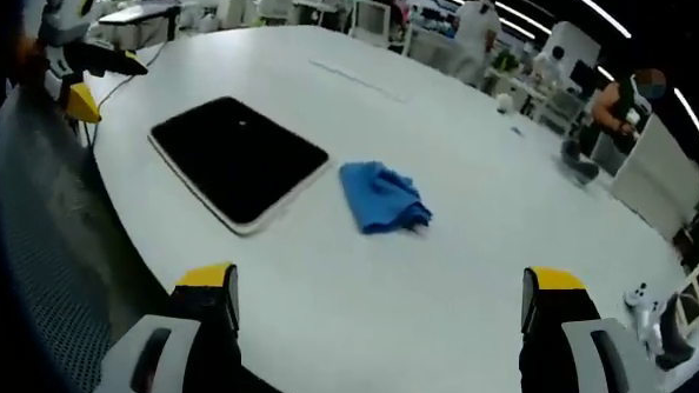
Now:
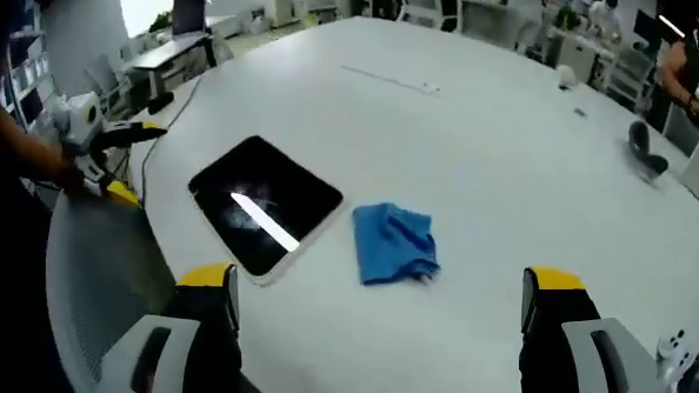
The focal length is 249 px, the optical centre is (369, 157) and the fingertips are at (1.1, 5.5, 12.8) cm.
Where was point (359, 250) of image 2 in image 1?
[351, 200]
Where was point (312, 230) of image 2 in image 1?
[300, 181]
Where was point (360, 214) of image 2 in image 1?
[348, 171]
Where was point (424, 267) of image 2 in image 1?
[422, 211]
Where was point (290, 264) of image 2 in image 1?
[277, 214]
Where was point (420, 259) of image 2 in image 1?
[418, 203]
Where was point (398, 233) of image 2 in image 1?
[389, 185]
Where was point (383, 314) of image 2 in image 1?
[383, 261]
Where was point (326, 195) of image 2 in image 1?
[310, 154]
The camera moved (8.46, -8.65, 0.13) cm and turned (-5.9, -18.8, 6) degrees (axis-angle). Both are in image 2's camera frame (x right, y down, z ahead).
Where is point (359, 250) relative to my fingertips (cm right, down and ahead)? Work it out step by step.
In image 1: (351, 200)
Lens distortion: small
With the camera's turn undone = (351, 200) rotated by (5.9, 18.8, -6) degrees = (437, 172)
Parallax in x = 437 − 359 = 78 px
Pixels from centre = 437 − 369 = 68 px
Depth = (focal length × move right − pixels from centre × move ahead) / parallax = (249 × 8.46 − 68 × 0.13) / 78 = (2106.54 − 8.84) / 78 = 2097.7 / 78 = 26.9 cm
Right of the camera ≈ -1.2 cm
Down from the camera ≈ 10.5 cm
From the fingertips = (right, down, depth) − fingertips = (-1.2, 10.5, 26.9) − (1.1, 5.5, 12.8) = (-2.3, 5.0, 14.1) cm
Would the fingertips close on that exact spot? no
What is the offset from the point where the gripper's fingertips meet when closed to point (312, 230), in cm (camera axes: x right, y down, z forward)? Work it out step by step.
In image 1: (300, 181)
Lens distortion: small
With the camera's turn undone = (300, 181) rotated by (5.9, 18.8, -6) degrees = (385, 157)
Parallax in x = 385 − 312 = 73 px
Pixels from centre = 385 − 369 = 16 px
Depth = (focal length × move right − pixels from centre × move ahead) / parallax = (249 × 8.46 − 16 × 0.13) / 73 = (2106.54 − 2.08) / 73 = 2104.46 / 73 = 28.8 cm
Right of the camera ≈ -7.0 cm
Down from the camera ≈ 8.9 cm
From the fingertips = (right, down, depth) − fingertips = (-7.0, 8.9, 28.8) − (1.1, 5.5, 12.8) = (-8.1, 3.4, 16.0) cm
Would the fingertips close on that exact spot? no
